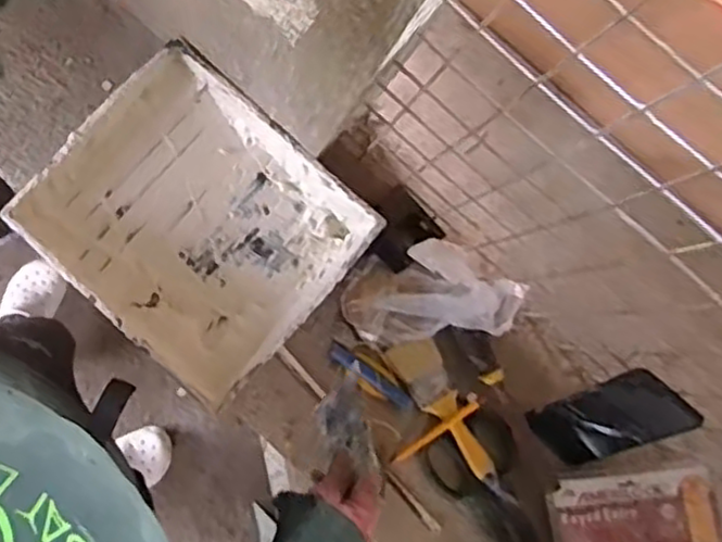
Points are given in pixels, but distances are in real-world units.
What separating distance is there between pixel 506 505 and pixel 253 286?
0.373m

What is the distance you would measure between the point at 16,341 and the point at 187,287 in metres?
0.204

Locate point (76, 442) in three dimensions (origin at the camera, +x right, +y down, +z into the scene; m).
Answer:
(-0.198, 0.118, 0.476)

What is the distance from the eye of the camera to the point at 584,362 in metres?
0.945

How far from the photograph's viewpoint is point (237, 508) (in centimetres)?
149.3

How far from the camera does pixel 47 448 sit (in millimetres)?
441

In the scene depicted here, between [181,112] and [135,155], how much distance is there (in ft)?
0.252

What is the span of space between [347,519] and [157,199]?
0.407 meters

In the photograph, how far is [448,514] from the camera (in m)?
0.891

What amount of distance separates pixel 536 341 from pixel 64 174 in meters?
0.594

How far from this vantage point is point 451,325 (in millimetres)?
880

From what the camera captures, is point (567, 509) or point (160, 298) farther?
point (567, 509)

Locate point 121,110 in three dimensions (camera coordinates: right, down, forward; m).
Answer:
(-0.276, -0.185, 0.779)

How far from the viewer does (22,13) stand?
0.801 m

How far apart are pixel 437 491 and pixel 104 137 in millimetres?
558

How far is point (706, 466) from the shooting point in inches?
35.93

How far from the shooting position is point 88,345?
138.6 cm

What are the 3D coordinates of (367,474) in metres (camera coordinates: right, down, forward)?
(-0.003, 0.183, 0.696)

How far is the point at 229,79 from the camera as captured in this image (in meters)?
0.798
